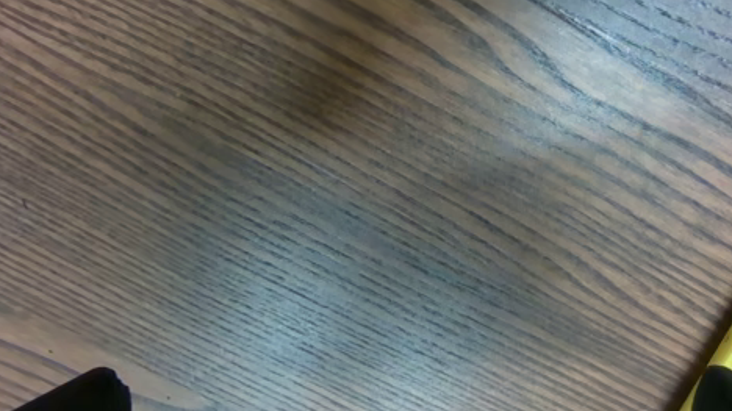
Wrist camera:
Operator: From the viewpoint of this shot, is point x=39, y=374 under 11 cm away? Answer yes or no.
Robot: no
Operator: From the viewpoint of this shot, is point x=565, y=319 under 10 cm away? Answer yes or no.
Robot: no
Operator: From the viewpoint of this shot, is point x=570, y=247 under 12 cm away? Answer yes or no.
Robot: no
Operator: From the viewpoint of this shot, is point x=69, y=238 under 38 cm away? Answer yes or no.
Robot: yes
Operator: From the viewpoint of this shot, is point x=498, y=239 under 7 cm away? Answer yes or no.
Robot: no
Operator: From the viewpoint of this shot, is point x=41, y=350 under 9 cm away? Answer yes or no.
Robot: no
